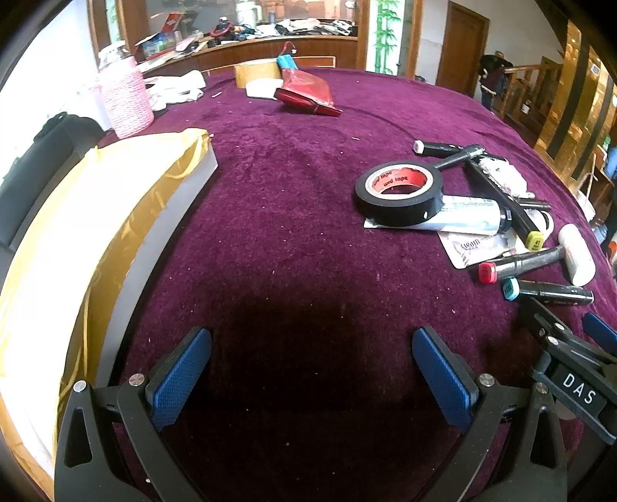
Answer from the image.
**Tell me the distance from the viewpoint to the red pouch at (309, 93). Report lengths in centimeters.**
~24.4 centimeters

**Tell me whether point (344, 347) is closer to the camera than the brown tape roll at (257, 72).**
yes

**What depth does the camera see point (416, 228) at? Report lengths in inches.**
~5.7 inches

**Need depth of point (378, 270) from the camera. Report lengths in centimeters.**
~13.2 centimeters

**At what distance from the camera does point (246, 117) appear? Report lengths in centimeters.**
~26.1 centimeters

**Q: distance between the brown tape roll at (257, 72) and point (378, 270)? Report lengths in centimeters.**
~43.4 centimeters

